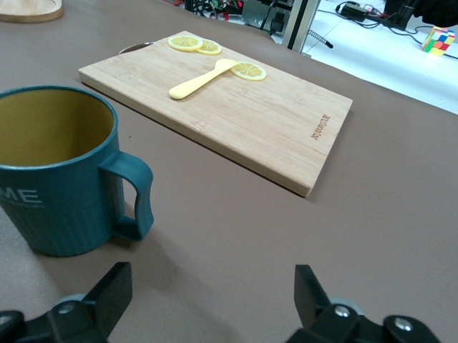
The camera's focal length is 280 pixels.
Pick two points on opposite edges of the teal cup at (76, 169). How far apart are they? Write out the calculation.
True size: about 11.9 cm
Opposite edges: (76, 88), (76, 254)
Apparent size = 254 - 88 = 166 px
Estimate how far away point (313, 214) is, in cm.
27.9
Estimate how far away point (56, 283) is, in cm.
18.9
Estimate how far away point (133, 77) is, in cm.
36.8
